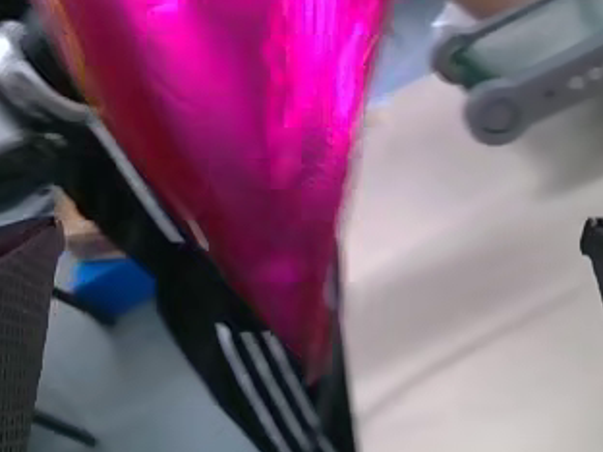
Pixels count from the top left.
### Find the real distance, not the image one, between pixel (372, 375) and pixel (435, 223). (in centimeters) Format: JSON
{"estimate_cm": 12}

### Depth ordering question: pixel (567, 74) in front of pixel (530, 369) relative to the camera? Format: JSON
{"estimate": false}

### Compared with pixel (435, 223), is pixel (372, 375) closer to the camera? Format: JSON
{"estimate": true}

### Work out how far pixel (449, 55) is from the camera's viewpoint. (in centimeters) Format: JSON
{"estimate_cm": 51}

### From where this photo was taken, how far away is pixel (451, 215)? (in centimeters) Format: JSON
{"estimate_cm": 49}

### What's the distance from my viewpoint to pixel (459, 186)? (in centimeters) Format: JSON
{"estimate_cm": 51}

